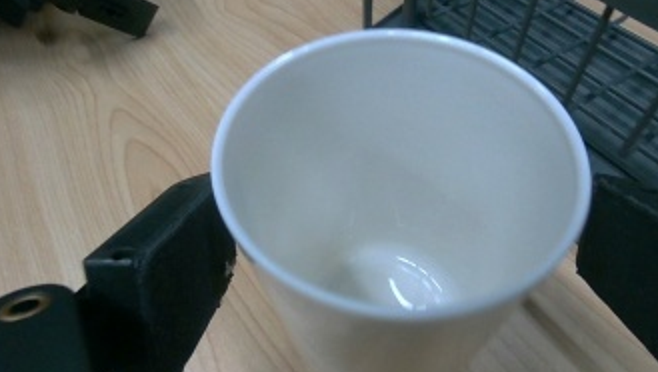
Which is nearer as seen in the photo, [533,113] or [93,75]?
[533,113]

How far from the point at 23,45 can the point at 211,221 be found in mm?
286

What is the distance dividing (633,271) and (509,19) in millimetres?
187

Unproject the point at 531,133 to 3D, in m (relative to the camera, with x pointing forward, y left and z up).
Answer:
(0.090, -0.044, 0.011)

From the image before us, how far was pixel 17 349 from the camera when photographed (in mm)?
55

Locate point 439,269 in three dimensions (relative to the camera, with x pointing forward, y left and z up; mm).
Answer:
(157, -41, -30)

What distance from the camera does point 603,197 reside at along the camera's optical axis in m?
0.08

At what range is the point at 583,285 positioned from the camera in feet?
0.55

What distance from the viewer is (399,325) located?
0.06 meters

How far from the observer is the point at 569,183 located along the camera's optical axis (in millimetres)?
78

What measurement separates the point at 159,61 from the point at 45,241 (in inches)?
4.93

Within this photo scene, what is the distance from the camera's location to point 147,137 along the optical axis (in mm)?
232

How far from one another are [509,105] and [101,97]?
0.770 feet

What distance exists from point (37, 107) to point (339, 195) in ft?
0.68

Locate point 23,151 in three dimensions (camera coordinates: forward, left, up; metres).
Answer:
(0.232, 0.155, 0.018)

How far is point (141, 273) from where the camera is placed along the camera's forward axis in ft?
0.21

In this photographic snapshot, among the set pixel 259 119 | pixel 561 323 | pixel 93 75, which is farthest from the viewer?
pixel 93 75

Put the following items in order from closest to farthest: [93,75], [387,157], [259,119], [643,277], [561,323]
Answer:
[643,277], [259,119], [387,157], [561,323], [93,75]

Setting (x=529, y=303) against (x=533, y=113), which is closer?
(x=533, y=113)

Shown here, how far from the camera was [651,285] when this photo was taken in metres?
0.07

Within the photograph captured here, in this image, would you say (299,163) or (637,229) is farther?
(299,163)

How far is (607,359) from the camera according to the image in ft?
0.49

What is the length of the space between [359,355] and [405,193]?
6.7cm
